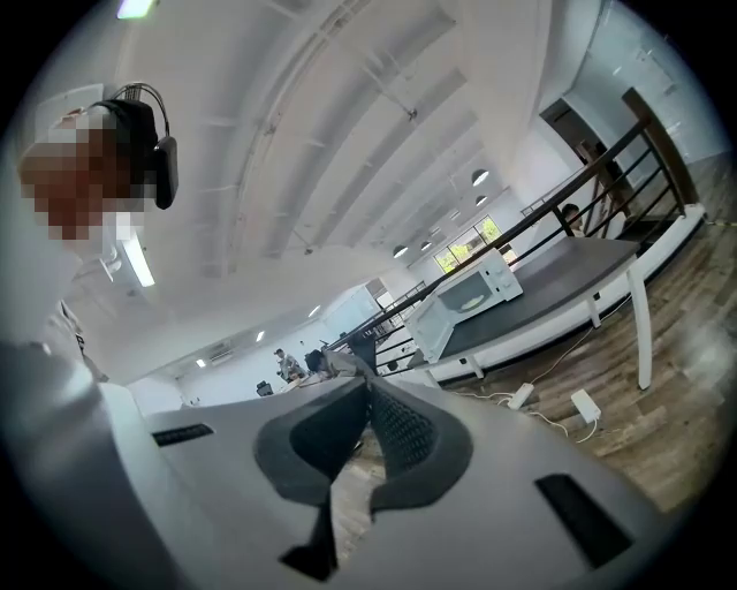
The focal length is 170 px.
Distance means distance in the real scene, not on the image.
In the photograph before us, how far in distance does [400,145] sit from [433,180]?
7.461ft

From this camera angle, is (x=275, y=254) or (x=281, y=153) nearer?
(x=281, y=153)

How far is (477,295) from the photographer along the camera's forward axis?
103.2cm

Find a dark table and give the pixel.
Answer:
(565, 282)

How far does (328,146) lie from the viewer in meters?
2.504

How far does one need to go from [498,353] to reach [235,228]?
4197 mm

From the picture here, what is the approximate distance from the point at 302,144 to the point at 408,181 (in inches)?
136.51

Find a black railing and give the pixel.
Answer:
(598, 173)

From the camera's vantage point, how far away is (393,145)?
10.664 feet

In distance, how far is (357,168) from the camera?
136.47 inches

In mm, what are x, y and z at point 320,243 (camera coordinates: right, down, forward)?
(-1424, -1616, 5220)

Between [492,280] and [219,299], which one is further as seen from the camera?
[219,299]

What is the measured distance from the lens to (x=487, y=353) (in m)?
1.626

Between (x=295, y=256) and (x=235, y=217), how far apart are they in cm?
240.9

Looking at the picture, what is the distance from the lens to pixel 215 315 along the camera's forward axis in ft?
10.076

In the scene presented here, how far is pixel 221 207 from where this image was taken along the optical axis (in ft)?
6.933

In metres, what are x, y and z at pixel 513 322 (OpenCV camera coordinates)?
(0.634, 0.115, 0.620)

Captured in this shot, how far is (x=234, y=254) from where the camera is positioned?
3031mm

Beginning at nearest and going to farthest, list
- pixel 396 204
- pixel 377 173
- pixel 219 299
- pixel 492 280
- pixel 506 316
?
pixel 506 316
pixel 492 280
pixel 219 299
pixel 377 173
pixel 396 204
